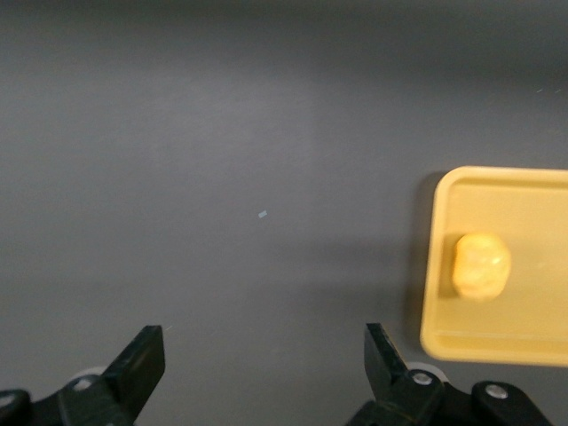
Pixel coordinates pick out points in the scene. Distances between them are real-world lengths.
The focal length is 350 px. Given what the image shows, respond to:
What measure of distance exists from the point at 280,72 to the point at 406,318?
386 millimetres

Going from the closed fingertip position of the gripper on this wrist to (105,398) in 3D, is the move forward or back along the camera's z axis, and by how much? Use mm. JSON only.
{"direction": "back", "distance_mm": 67}

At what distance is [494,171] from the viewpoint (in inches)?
17.20

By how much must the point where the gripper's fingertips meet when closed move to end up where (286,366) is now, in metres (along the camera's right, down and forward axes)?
(0.010, 0.160, 0.345)

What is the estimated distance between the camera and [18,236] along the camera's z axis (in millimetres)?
493

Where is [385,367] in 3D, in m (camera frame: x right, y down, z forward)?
(0.034, 0.051, 0.116)

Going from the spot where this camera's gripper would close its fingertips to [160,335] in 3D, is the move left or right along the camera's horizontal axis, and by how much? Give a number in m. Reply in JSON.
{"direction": "left", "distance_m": 0.045}

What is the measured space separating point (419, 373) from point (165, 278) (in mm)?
445

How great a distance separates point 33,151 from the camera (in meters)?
0.48

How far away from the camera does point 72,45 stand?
0.46 metres

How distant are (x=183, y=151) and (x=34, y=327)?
35.2 centimetres

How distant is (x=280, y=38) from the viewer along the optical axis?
1.475 feet

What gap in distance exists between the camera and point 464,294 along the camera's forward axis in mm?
451

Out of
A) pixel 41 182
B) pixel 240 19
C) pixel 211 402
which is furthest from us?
pixel 211 402

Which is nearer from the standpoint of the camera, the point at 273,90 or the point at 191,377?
the point at 273,90

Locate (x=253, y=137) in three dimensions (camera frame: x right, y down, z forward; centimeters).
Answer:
(-4.5, -10.8, 46.6)

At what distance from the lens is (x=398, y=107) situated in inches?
17.99

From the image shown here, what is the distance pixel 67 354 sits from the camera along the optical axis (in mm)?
516

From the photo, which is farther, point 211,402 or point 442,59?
point 211,402

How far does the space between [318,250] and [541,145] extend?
333mm

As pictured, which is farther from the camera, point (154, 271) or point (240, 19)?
point (154, 271)

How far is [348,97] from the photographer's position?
45.7 centimetres

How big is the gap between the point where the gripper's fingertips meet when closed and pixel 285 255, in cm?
32.3

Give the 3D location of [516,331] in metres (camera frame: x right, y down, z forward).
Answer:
(0.331, 0.165, 0.490)

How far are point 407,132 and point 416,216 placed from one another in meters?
0.11

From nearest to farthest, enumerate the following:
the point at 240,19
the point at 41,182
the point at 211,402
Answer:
the point at 240,19
the point at 41,182
the point at 211,402

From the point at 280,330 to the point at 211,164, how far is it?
0.846ft
